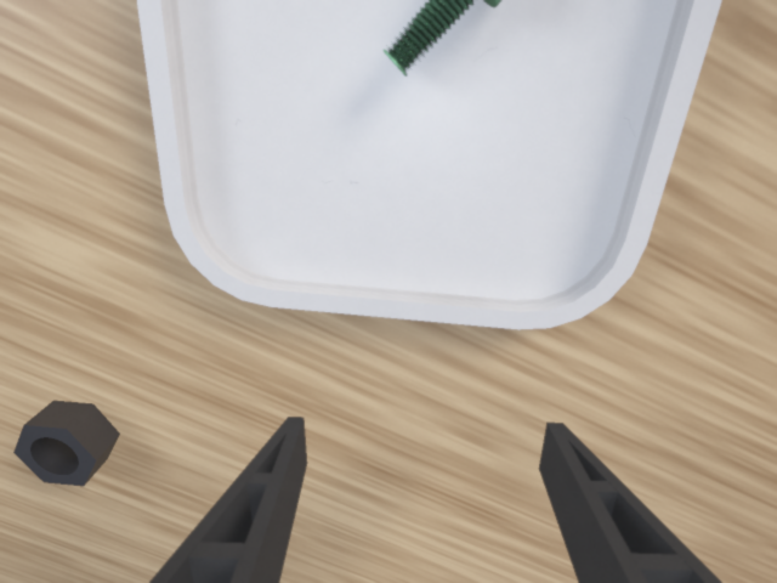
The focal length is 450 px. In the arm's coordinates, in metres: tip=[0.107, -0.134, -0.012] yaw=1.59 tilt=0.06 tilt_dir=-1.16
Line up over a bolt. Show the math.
Bolt: at (427, 29)
Spot straight below the gripper: (423, 366)
Offset right in the image ≈ -0.003 m
Offset up in the image ≈ 0.093 m
Image right, in the arm's axes = (cos(yaw), sin(yaw)) = (cos(1.59), sin(1.59)) = (-0.019, 1.000)
Image up, in the arm's axes = (-sin(yaw), cos(yaw)) = (-1.000, -0.019)
Move = offset right × image right + offset up × image up = -0.003 × (-0.019, 1.000) + 0.093 × (-1.000, -0.019) = (-0.093, -0.005) m
Goal = tip + move = (0.107, -0.134) + (-0.093, -0.005) = (0.014, -0.139) m
Length of the move = √((-0.093)² + (-0.005)²) = 0.093 m
Lined up before the move (within 0.02 m)? 0.093 ≥ 0.02, so no
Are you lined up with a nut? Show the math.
Nut: at (73, 430)
Spot straight below the gripper: (423, 366)
Offset right in the image ≈ -0.116 m
Offset up in the image ≈ -0.024 m
Image right, in the arm's axes = (cos(yaw), sin(yaw)) = (cos(1.59), sin(1.59)) = (-0.019, 1.000)
Image up, in the arm's axes = (-sin(yaw), cos(yaw)) = (-1.000, -0.019)
Move = offset right × image right + offset up × image up = -0.116 × (-0.019, 1.000) + (-0.024) × (-1.000, -0.019) = (0.026, -0.116) m
Goal = tip + move = (0.107, -0.134) + (0.026, -0.116) = (0.133, -0.250) m
Length of the move = √(0.026² + (-0.116)²) = 0.119 m
Lined up (within 0.02 m)? 0.119 ≥ 0.02, so no
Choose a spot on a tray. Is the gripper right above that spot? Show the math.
Tray: at (424, 160)
Spot straight below the gripper: (423, 366)
Offset right in the image ≈ -0.003 m
Offset up in the image ≈ 0.065 m
Image right, in the arm's axes = (cos(yaw), sin(yaw)) = (cos(1.59), sin(1.59)) = (-0.019, 1.000)
Image up, in the arm's axes = (-sin(yaw), cos(yaw)) = (-1.000, -0.019)
Move = offset right × image right + offset up × image up = -0.003 × (-0.019, 1.000) + 0.065 × (-1.000, -0.019) = (-0.065, -0.004) m
Goal = tip + move = (0.107, -0.134) + (-0.065, -0.004) = (0.042, -0.138) m
Length of the move = √((-0.065)² + (-0.004)²) = 0.065 m
Lined up (within 0.02 m)? 0.065 ≥ 0.02, so no
